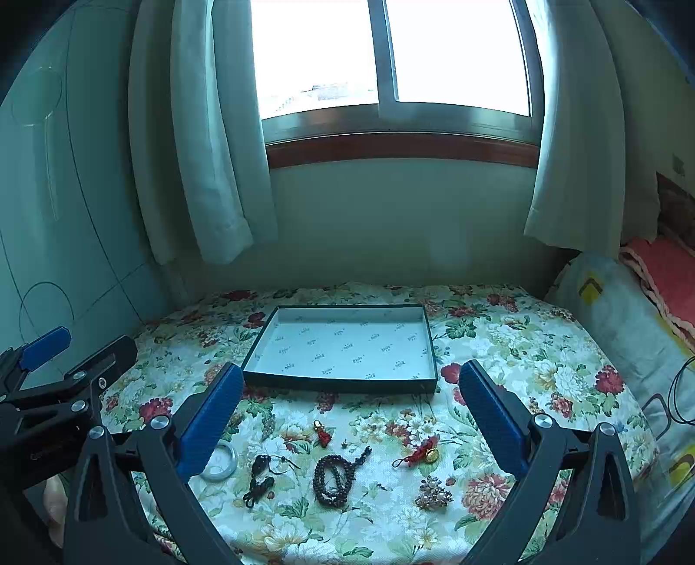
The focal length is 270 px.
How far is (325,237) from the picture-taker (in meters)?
0.749

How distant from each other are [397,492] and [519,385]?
272mm

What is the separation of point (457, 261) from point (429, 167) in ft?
0.948

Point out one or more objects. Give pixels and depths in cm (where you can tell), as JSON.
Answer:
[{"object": "red-and-gold knot charm", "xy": [424, 454], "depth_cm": 29.3}, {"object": "black cable", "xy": [677, 391]}, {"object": "gold pearl brooch", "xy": [433, 493], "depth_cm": 23.7}]

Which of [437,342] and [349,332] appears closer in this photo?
[437,342]

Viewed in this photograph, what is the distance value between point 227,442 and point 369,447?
210mm

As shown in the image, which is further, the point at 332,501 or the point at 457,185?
the point at 457,185

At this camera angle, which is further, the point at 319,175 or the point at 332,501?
the point at 319,175

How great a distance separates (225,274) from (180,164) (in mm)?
426

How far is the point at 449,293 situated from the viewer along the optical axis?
0.685 metres

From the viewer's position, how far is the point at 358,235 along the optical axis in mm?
742

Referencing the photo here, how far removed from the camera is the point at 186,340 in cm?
55.5

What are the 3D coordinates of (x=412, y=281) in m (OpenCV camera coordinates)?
(0.188, -0.029, 0.795)

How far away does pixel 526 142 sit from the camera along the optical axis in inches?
23.35

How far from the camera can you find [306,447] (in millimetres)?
327

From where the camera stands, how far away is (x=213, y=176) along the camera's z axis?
503mm

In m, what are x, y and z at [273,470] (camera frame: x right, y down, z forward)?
(-0.106, 0.245, 0.292)

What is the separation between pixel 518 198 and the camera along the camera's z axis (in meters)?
0.642
